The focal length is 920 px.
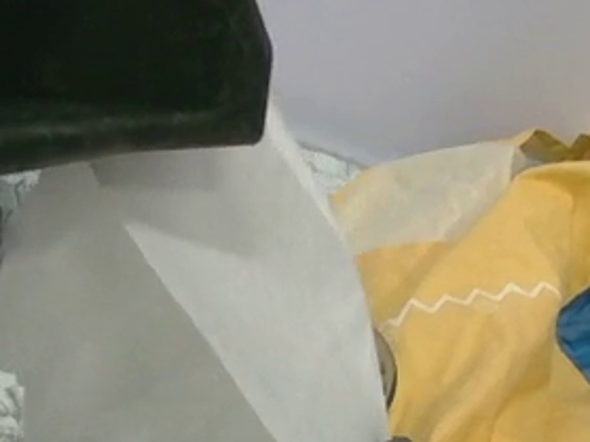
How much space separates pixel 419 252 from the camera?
530 mm

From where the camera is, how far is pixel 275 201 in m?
0.133

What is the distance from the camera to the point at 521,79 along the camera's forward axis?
0.627 m

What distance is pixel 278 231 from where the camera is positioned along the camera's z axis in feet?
0.436

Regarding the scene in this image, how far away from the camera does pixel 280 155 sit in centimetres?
13.5

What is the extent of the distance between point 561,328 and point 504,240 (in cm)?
7.6

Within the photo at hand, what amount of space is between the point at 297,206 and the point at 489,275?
1.094ft

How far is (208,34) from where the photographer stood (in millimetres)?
100

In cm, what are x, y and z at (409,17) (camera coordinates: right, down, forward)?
(8.1, -13.9, 65.2)

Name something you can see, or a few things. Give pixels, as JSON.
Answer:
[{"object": "white paper coffee filter", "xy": [172, 379]}]

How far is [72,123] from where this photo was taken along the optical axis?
0.279 feet

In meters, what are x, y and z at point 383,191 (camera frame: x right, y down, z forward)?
(0.060, -0.019, 0.613)

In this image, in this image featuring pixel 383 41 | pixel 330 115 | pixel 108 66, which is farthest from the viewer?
pixel 330 115

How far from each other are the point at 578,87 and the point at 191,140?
551 millimetres

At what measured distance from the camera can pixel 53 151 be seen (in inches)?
3.18

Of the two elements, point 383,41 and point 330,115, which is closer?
point 383,41

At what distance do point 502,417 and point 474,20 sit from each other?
0.311 m
